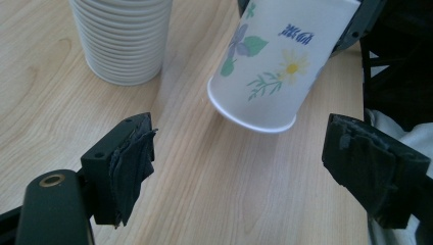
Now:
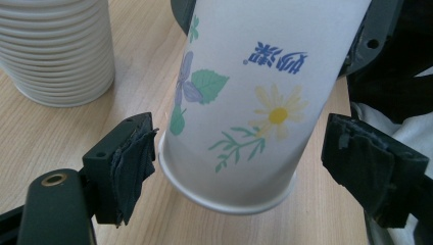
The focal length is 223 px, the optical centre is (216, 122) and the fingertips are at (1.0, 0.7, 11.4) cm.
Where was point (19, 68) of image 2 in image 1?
[96, 48]
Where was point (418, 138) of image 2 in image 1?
[425, 143]
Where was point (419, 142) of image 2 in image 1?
[426, 147]
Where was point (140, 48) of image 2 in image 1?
[183, 42]
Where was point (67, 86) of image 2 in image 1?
[131, 67]
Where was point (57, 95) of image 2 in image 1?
[120, 74]
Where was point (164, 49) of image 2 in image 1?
[203, 45]
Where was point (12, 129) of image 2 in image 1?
[86, 98]
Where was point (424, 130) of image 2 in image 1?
[431, 135]
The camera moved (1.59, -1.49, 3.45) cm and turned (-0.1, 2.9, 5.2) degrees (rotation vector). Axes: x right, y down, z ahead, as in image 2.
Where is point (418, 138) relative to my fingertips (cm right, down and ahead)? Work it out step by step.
Match in image 1: (425, 143)
Lens distortion: small
Without the rotation = (425, 143) rotated by (0.1, -2.9, -5.2) degrees = (406, 124)
Parallax in y = 124 − 138 = -14 px
Pixels from centre = 124 − 122 = 2 px
Depth = (focal length × move down − pixels from centre × move ahead) / parallax = (223 × (-1.49) − 2 × 3.45) / (-14) = (-332.27 − 6.9) / (-14) = -339.17 / (-14) = 24.2 cm
Right of the camera ≈ 22.2 cm
Down from the camera ≈ 1.7 cm
From the fingertips = (right, down, depth) − fingertips = (22.2, 1.7, 24.2) − (1.0, 0.7, 11.4) = (21.2, 1.0, 12.8) cm
Between the fingers? no
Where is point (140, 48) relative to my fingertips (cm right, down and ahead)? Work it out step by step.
Match in image 1: (183, 42)
Lens distortion: small
Without the rotation = (183, 42) rotated by (0.1, -2.9, -5.2) degrees = (164, 45)
Parallax in x = 164 − 140 = 24 px
Pixels from centre = 164 − 216 = -52 px
Depth = (focal length × move right − pixels from centre × move ahead) / parallax = (223 × 1.59 − (-52) × 3.45) / 24 = (354.57 − (-179.4)) / 24 = 533.97 / 24 = 22.2 cm
Right of the camera = (x − centre x) × depth / focal length = (140 − 216) × 22.2 / 223 = -7.6 cm
Down from the camera = (y − centre y) × depth / focal length = (48 − 122) × 22.2 / 223 = -7.4 cm
From the fingertips = (right, down, depth) − fingertips = (-7.6, -7.4, 22.2) − (1.0, 0.7, 11.4) = (-8.6, -8.1, 10.8) cm
Between the fingers? no
